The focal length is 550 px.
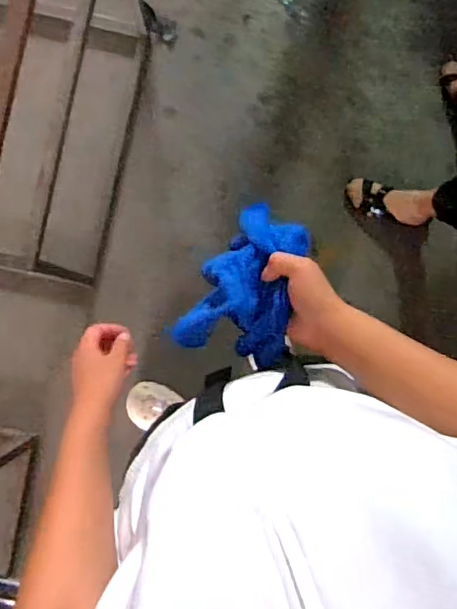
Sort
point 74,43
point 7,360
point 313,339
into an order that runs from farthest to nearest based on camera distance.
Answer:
point 7,360 → point 74,43 → point 313,339

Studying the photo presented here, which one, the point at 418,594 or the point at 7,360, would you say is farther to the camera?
the point at 7,360

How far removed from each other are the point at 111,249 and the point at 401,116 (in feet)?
2.638

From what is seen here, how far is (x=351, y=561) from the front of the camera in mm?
261

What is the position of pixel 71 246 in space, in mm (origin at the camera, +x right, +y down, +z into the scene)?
(-380, -141, 1336)

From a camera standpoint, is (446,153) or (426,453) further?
(446,153)

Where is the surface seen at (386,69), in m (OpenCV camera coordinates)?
(0.401, -0.594, 1.353)

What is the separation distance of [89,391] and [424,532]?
1.264ft

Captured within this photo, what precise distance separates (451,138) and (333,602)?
4.354 ft

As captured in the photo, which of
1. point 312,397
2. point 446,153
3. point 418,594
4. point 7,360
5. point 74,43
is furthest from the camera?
point 7,360

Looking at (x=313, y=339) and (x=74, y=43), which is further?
(x=74, y=43)

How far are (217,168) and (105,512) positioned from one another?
1126mm

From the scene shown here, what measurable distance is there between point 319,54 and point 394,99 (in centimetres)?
26.1

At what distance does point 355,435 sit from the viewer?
374 mm

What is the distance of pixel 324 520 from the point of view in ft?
0.962

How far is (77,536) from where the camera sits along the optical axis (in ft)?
1.522

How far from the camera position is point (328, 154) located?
1502 millimetres

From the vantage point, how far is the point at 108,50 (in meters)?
1.299

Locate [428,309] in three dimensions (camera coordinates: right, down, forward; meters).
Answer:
(0.490, 0.012, 1.319)

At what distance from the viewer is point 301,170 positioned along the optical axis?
1.563m

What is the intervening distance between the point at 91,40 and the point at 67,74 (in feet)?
1.511

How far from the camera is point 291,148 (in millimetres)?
1569

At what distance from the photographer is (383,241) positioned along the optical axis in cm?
134.0
